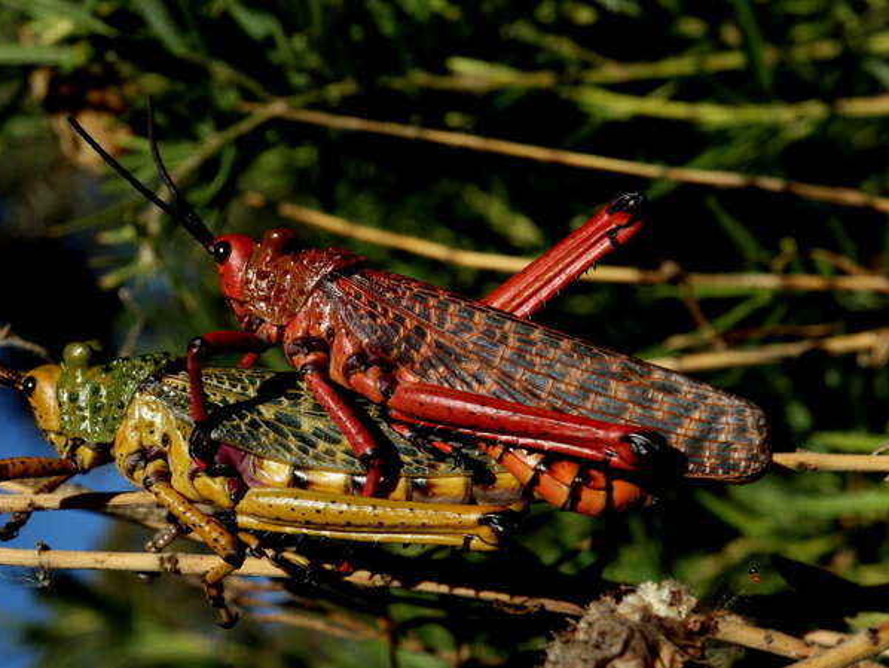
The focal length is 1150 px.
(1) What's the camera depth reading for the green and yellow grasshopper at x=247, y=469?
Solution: It's about 12.7 centimeters away.
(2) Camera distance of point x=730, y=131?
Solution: I'd estimate 16.9 centimeters.
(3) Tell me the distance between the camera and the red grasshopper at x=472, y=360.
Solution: About 12.4 centimeters from the camera.
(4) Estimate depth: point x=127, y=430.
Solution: It's about 13.0 centimeters away.
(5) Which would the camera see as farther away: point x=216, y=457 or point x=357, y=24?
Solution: Point x=357, y=24, I'd say.
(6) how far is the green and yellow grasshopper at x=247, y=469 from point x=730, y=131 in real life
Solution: About 9.3 centimeters, straight-line.
